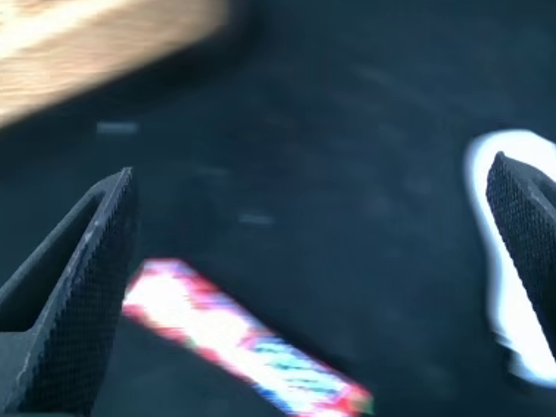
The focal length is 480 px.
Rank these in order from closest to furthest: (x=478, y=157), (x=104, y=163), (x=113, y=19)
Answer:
(x=113, y=19) → (x=104, y=163) → (x=478, y=157)

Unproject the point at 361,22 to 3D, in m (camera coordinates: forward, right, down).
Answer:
(0.296, 0.053, -0.118)

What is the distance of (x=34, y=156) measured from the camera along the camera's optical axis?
0.810ft

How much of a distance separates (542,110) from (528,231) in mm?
257

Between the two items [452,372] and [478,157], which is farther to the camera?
[478,157]

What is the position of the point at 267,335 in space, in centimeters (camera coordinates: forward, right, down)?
(24.7, -0.5, 6.5)

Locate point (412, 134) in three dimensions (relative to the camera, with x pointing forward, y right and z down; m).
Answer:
(0.293, 0.084, -0.046)

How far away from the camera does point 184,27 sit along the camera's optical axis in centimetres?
26.4

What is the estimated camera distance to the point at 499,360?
284 mm

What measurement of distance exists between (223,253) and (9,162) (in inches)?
4.77

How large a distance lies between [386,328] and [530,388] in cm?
9.8

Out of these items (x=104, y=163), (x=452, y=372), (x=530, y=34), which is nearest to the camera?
(x=104, y=163)

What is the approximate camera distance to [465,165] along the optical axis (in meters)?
0.298

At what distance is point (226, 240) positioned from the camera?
0.261m

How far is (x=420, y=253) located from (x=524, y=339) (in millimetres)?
75

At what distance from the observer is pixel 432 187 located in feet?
0.954

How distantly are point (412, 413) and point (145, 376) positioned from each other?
148mm

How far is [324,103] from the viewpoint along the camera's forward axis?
284 mm

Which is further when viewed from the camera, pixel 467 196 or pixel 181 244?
pixel 467 196

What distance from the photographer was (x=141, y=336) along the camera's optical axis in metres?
0.246

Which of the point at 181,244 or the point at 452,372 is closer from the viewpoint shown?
the point at 181,244

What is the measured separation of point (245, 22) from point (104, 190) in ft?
0.674

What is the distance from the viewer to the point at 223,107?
0.271m
